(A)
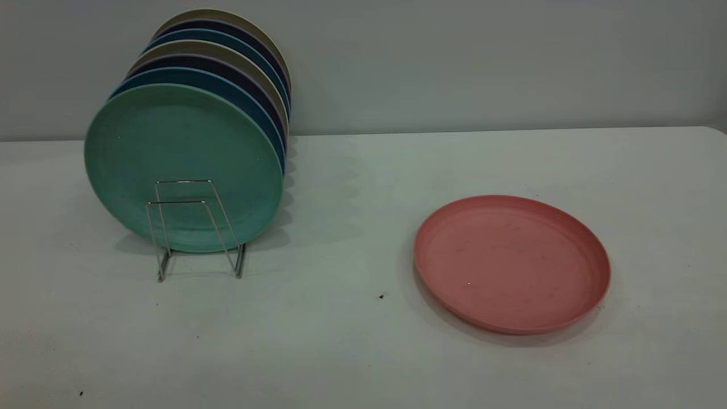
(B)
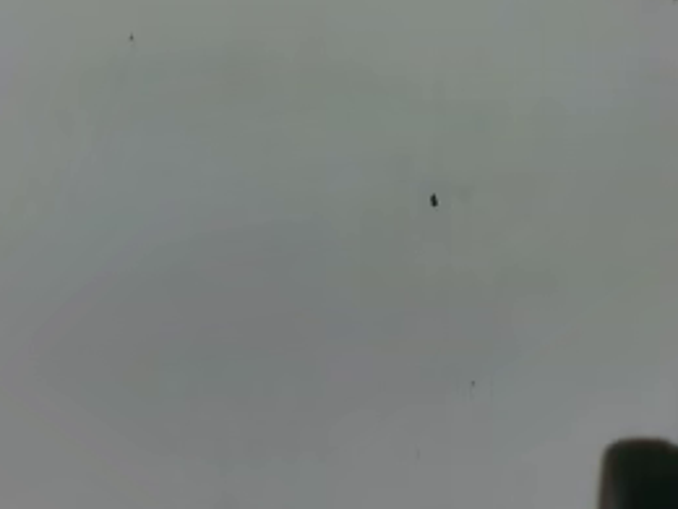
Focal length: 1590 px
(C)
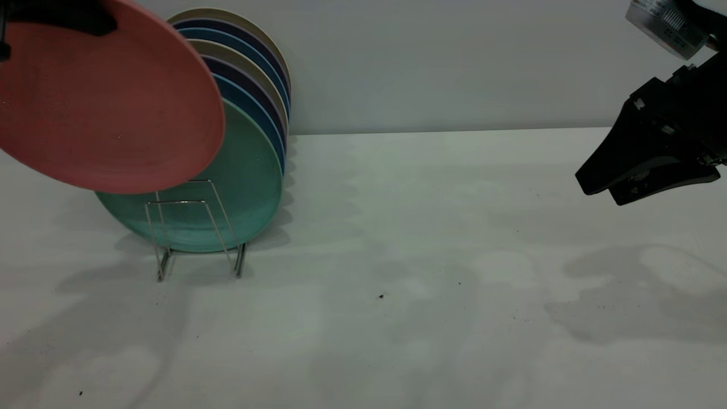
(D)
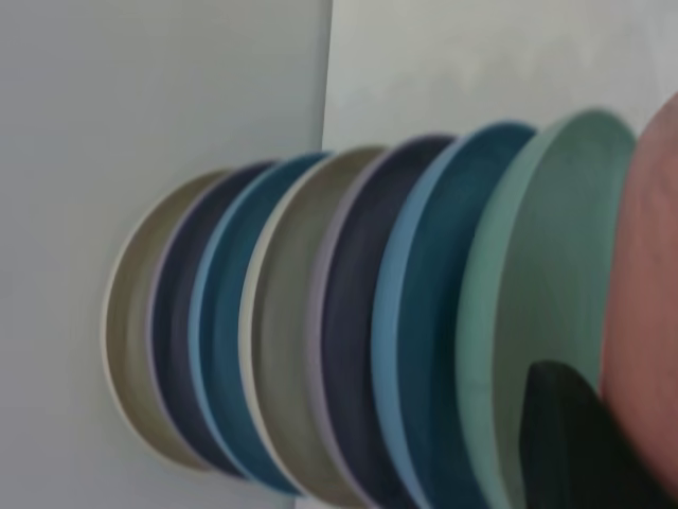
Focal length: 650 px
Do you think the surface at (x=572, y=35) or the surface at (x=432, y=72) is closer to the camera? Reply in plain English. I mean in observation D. The surface at (x=572, y=35) is nearer.
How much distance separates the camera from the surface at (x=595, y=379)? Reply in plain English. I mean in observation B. It's roughly 46.8 centimetres from the lens.
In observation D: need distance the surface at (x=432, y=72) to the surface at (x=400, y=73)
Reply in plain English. I get 3.0 centimetres.
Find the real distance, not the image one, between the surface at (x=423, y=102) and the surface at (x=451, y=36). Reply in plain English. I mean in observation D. I'd say 5.1 centimetres.
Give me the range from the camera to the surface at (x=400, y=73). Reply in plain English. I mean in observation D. Estimated at 51.6 centimetres.
